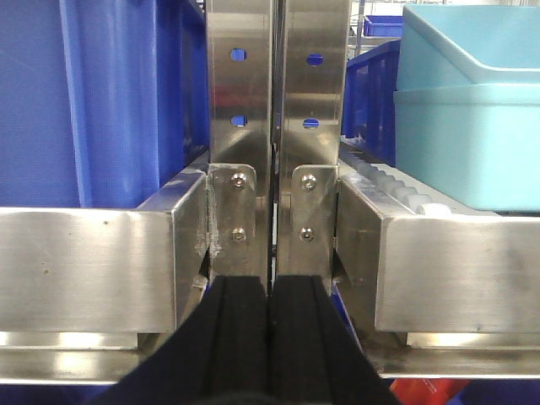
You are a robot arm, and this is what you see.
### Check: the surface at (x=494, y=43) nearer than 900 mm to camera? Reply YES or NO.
YES

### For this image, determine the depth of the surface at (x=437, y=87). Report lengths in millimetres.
403 mm

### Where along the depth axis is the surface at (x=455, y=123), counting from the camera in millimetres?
371 mm

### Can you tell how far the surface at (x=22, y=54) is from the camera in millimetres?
243 mm

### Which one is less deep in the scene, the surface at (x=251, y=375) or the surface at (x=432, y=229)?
the surface at (x=251, y=375)

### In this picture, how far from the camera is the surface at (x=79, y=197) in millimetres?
260 mm

